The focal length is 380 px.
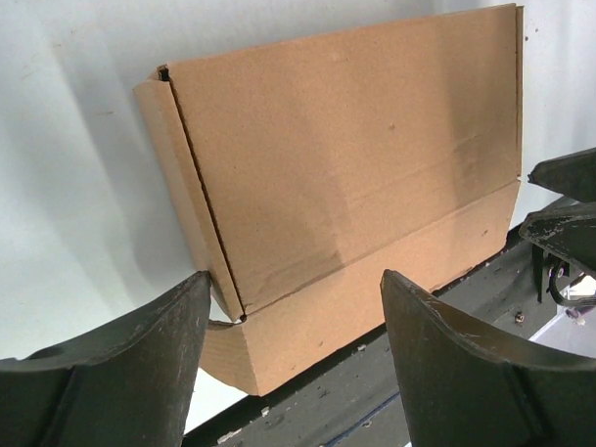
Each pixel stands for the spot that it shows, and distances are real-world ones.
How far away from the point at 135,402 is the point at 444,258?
171mm

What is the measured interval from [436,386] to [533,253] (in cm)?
31.4

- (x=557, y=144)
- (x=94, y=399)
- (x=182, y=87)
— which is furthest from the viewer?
(x=557, y=144)

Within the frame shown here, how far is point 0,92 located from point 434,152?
0.174 meters

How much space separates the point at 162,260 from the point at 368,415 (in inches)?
7.86

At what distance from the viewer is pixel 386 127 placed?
0.162 meters

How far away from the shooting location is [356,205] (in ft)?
0.535

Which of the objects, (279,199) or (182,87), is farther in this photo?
(279,199)

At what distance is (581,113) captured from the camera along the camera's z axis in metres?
0.340

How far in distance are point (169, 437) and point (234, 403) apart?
0.420 ft

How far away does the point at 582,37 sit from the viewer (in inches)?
12.23

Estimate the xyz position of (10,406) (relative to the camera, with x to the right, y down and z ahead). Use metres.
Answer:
(-0.039, 0.025, 0.052)

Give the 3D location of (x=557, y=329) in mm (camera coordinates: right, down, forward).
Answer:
(282, 115, 417)

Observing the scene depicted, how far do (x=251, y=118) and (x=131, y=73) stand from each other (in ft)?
0.200

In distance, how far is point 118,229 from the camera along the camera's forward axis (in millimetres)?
166

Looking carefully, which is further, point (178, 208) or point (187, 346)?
point (178, 208)

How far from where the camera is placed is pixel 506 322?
13.84 inches

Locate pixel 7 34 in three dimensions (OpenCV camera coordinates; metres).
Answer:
(-0.100, -0.065, 0.132)

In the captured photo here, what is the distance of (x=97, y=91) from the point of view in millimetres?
150

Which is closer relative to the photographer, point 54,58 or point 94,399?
point 94,399

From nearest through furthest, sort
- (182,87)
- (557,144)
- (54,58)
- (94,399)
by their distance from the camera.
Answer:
(94,399) → (182,87) → (54,58) → (557,144)

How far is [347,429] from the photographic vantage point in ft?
0.906

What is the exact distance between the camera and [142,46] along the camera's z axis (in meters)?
0.154
